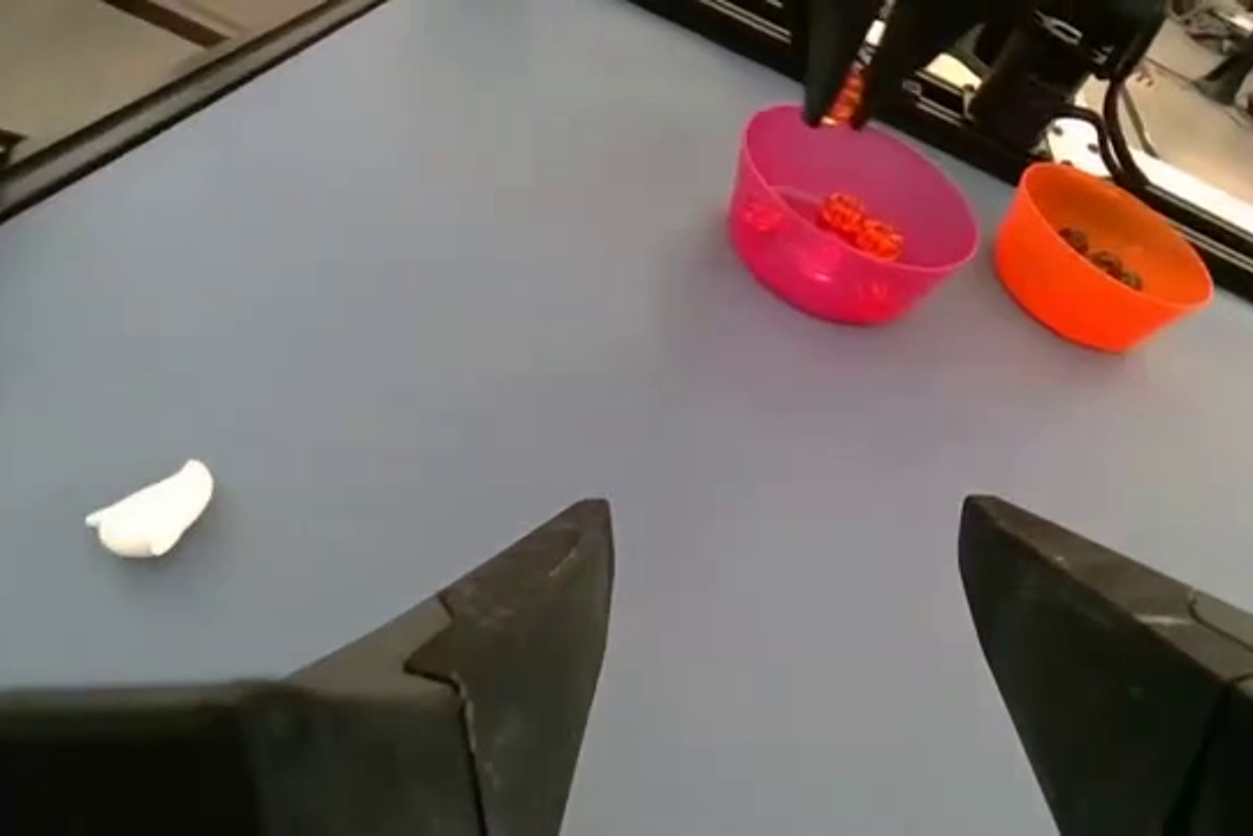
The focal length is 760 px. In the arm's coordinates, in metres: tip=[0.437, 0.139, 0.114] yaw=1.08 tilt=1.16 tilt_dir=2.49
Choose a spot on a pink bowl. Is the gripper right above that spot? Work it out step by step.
Pink bowl: pixel (801, 161)
Going straight down, the gripper lands at: (600, 791)
Gap right in the picture ≈ 0.066 m
Gap up in the picture ≈ 0.297 m
Picture right, in the arm's axes = (cos(yaw), sin(yaw)) = (cos(1.08), sin(1.08)) = (0.471, 0.882)
Picture up, in the arm's axes = (-sin(yaw), cos(yaw)) = (-0.882, 0.471)
Move = gap right × picture right + gap up × picture up = 0.066 × (0.471, 0.882) + 0.297 × (-0.882, 0.471) = (-0.231, 0.198) m
Goal = tip + move = (0.437, 0.139) + (-0.231, 0.198) = (0.206, 0.337) m
Distance to move = √((-0.231)² + 0.198²) = 0.304 m
Lined up (within 0.02 m)? 0.304 ≥ 0.02, so no
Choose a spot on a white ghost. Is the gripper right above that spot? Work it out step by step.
White ghost: pixel (142, 523)
Going straight down, the gripper lands at: (600, 791)
Gap right in the picture ≈ -0.119 m
Gap up in the picture ≈ 0.043 m
Picture right, in the arm's axes = (cos(yaw), sin(yaw)) = (cos(1.08), sin(1.08)) = (0.471, 0.882)
Picture up, in the arm's axes = (-sin(yaw), cos(yaw)) = (-0.882, 0.471)
Move = gap right × picture right + gap up × picture up = -0.119 × (0.471, 0.882) + 0.043 × (-0.882, 0.471) = (-0.094, -0.085) m
Goal = tip + move = (0.437, 0.139) + (-0.094, -0.085) = (0.343, 0.054) m
Distance to move = √((-0.094)² + (-0.085)²) = 0.127 m
Lined up (within 0.02 m)? 0.127 ≥ 0.02, so no
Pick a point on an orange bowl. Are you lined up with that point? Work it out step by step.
Orange bowl: pixel (1101, 314)
Going straight down, the gripper lands at: (600, 791)
Gap right in the picture ≈ 0.229 m
Gap up in the picture ≈ 0.242 m
Picture right, in the arm's axes = (cos(yaw), sin(yaw)) = (cos(1.08), sin(1.08)) = (0.471, 0.882)
Picture up, in the arm's axes = (-sin(yaw), cos(yaw)) = (-0.882, 0.471)
Move = gap right × picture right + gap up × picture up = 0.229 × (0.471, 0.882) + 0.242 × (-0.882, 0.471) = (-0.106, 0.316) m
Goal = tip + move = (0.437, 0.139) + (-0.106, 0.316) = (0.331, 0.455) m
Distance to move = √((-0.106)² + 0.316²) = 0.333 m
Lined up (within 0.02 m)? 0.333 ≥ 0.02, so no
